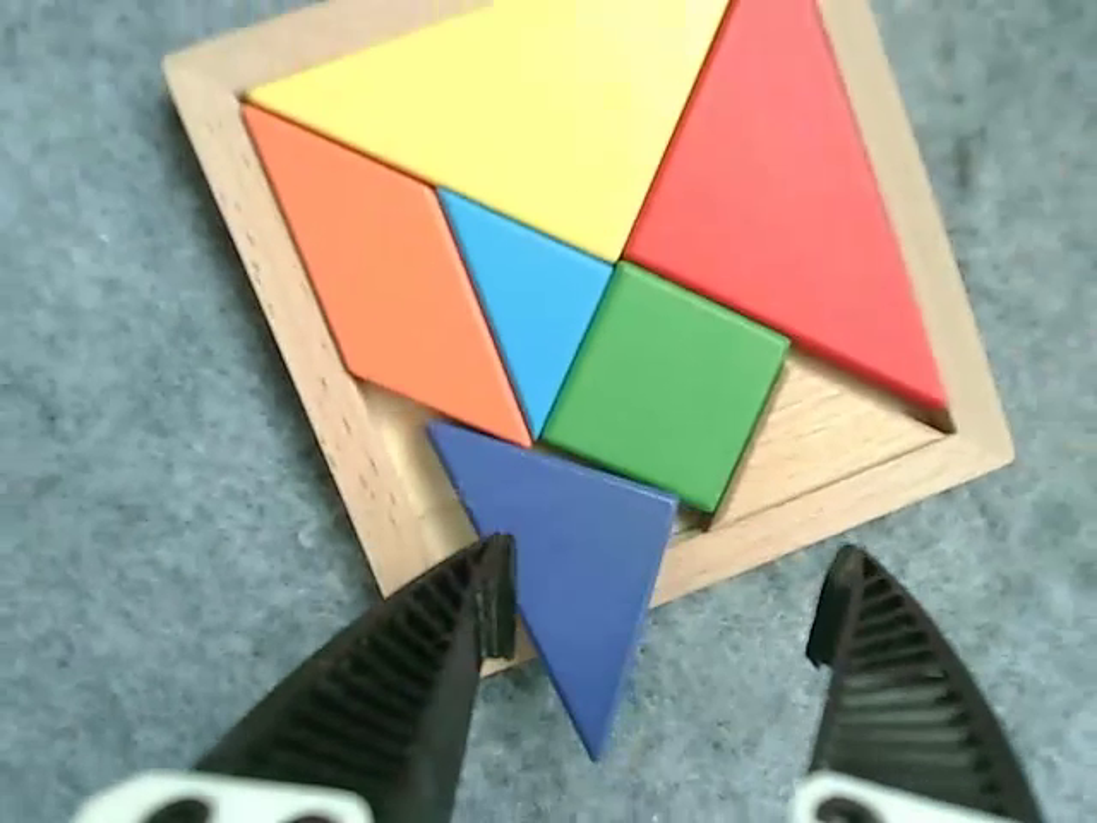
**If the robot collected items in top-down order as shown in the photo, which of the green square or the yellow triangle at (535, 107) would be collected later?
[A] the green square
[B] the yellow triangle**
A

**Moving your eyes downward from the top of the picture, which do you hit first: the blue triangle at (539, 287) or the yellow triangle at (535, 107)?
[A] the blue triangle
[B] the yellow triangle**
B

